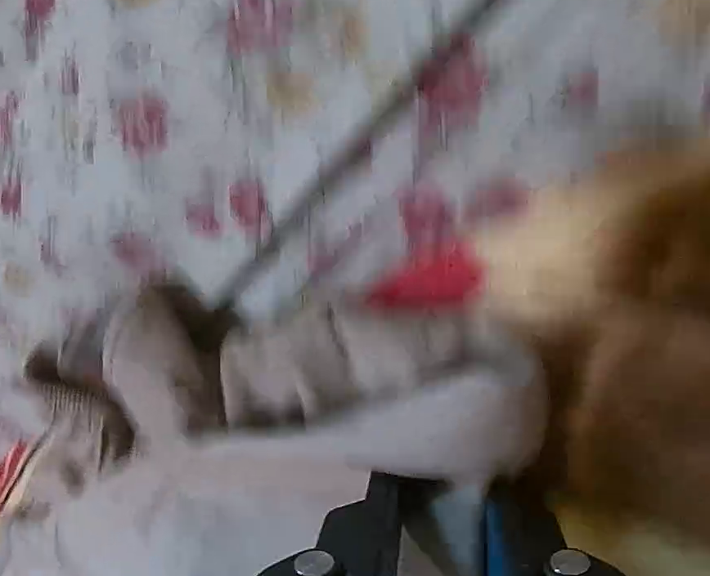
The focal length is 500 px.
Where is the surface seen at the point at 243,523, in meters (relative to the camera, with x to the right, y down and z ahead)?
(-0.030, 0.059, 0.116)

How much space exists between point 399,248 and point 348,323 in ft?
0.131

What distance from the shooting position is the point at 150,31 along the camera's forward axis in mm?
169

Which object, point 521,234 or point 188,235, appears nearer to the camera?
point 521,234

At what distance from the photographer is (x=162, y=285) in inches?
8.31

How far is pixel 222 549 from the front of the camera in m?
0.116

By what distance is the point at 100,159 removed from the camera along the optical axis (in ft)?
0.646

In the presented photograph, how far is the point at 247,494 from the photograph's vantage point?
0.121 meters

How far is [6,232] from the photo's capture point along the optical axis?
0.778ft

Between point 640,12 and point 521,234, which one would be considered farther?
point 521,234

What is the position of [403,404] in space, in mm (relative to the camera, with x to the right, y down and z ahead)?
(11, 26, 112)

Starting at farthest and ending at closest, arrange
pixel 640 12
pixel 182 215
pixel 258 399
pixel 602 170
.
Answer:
pixel 182 215 → pixel 258 399 → pixel 602 170 → pixel 640 12

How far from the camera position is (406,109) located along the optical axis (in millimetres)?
155

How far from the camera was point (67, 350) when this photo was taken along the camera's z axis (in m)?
0.244

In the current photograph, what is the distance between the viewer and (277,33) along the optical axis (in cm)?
15.4

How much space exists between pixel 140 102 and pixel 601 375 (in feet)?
0.625

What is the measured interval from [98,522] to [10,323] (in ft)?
0.573

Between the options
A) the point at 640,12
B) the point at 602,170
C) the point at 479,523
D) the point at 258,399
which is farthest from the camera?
the point at 258,399

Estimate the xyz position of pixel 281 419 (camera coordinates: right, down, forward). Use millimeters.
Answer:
(-25, 44, 165)

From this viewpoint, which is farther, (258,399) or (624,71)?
(258,399)

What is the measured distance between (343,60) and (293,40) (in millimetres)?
19

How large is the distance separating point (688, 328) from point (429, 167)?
9.7 cm

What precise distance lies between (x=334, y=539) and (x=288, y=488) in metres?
0.035
